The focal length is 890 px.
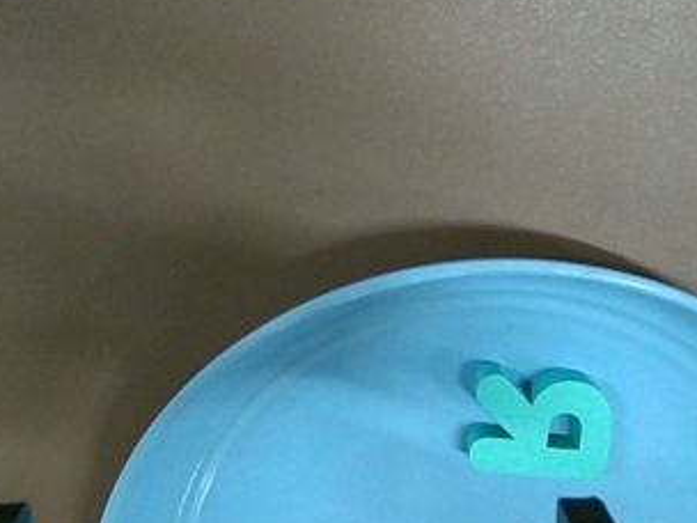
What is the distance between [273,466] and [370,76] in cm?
10.0

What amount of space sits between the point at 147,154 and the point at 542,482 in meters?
0.127

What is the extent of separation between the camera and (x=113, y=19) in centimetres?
19.9

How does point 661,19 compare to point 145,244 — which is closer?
point 661,19

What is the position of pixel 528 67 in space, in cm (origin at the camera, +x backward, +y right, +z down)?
(-19.9, 4.1, -4.4)

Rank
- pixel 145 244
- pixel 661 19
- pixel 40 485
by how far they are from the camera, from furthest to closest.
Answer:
pixel 40 485
pixel 145 244
pixel 661 19

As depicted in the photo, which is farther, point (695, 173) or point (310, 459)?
point (310, 459)

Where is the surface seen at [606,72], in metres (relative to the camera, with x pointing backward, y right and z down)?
(-0.199, 0.059, -0.043)

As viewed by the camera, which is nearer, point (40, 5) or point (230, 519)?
point (40, 5)

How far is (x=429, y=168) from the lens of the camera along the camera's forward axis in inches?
8.15

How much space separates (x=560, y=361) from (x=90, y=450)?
121mm

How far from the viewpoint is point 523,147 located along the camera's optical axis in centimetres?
20.5

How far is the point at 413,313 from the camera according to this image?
20.8cm

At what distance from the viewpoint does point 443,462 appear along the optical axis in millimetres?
226

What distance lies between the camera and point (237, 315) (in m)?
0.220

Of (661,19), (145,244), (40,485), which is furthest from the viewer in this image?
(40,485)

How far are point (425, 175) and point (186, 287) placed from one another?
0.064m

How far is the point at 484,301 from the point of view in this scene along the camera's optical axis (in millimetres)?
206

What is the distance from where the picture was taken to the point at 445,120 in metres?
0.203

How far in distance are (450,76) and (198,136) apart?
6.0 cm

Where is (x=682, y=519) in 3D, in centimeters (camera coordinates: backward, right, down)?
(-22.9, 8.5, 6.5)

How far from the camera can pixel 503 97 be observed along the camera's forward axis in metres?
0.201
